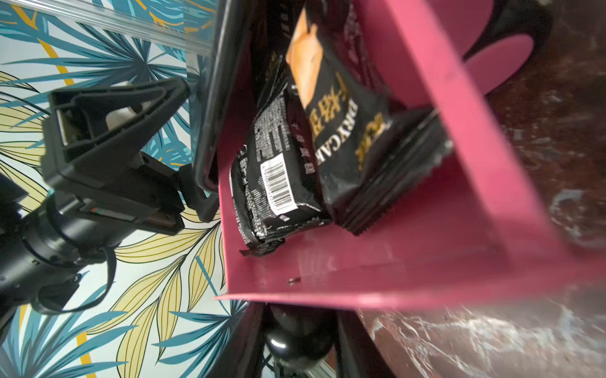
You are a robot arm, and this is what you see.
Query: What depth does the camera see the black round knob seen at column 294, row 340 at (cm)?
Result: 7.6
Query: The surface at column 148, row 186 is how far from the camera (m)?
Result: 0.186
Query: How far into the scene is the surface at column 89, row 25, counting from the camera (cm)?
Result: 53.0
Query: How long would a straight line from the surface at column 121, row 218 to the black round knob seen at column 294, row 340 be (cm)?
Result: 15.6
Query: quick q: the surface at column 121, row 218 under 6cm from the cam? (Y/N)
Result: N
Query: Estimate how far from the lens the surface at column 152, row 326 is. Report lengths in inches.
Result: 20.9
